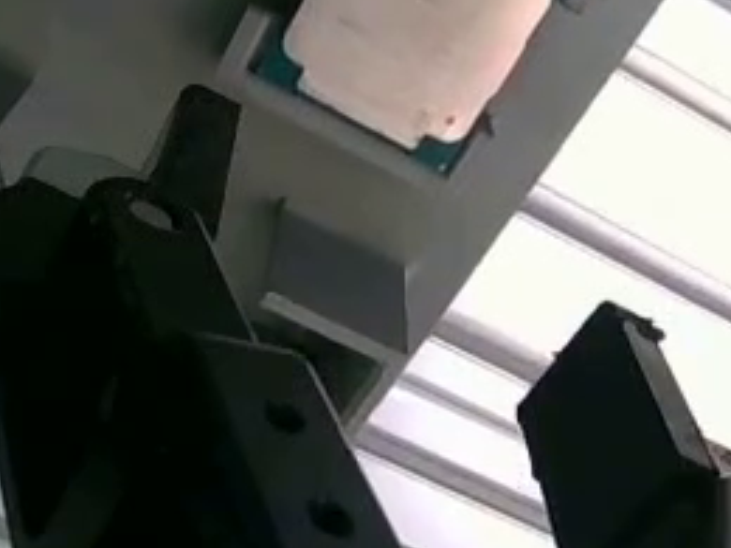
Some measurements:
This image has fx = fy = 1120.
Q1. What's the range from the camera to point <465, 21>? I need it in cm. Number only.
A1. 22.0

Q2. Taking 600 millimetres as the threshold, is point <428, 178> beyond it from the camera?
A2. no

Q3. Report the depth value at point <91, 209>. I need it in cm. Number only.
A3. 11.1

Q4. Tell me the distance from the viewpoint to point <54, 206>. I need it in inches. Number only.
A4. 4.5

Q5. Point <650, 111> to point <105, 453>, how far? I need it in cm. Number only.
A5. 18.5

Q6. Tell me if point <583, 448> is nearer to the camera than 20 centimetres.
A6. yes

